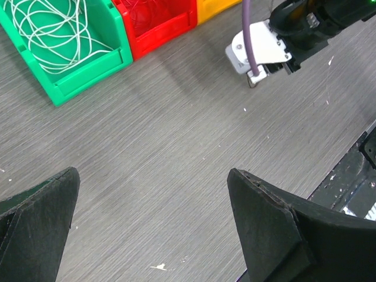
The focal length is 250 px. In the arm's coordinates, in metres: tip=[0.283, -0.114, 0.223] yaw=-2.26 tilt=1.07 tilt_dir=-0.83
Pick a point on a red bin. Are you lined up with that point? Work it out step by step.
Red bin: pixel (159, 32)
Spot straight below the gripper: (118, 180)
Error right in the picture: about 0.045 m
Error up in the picture: about 0.203 m
Picture right, in the arm's axes = (cos(yaw), sin(yaw)) = (cos(-2.26), sin(-2.26)) = (-0.636, -0.772)
Picture up, in the arm's axes = (-sin(yaw), cos(yaw)) = (0.772, -0.636)
Move = error right * picture right + error up * picture up = 0.045 * (-0.636, -0.772) + 0.203 * (0.772, -0.636) = (0.128, -0.164) m
New position = tip + move = (0.283, -0.114) + (0.128, -0.164) = (0.411, -0.278) m
Distance to move = sqrt(0.128^2 + (-0.164)^2) = 0.208 m
Lined up (within 0.02 m)? 0.208 >= 0.02, so no
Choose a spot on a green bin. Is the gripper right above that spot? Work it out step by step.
Green bin: pixel (83, 85)
Spot straight below the gripper: (118, 180)
Error right in the picture: about -0.052 m
Error up in the picture: about 0.119 m
Picture right, in the arm's axes = (cos(yaw), sin(yaw)) = (cos(-2.26), sin(-2.26)) = (-0.636, -0.772)
Picture up, in the arm's axes = (-sin(yaw), cos(yaw)) = (0.772, -0.636)
Move = error right * picture right + error up * picture up = -0.052 * (-0.636, -0.772) + 0.119 * (0.772, -0.636) = (0.125, -0.036) m
New position = tip + move = (0.283, -0.114) + (0.125, -0.036) = (0.408, -0.150) m
Distance to move = sqrt(0.125^2 + (-0.036)^2) = 0.130 m
Lined up (within 0.02 m)? 0.130 >= 0.02, so no
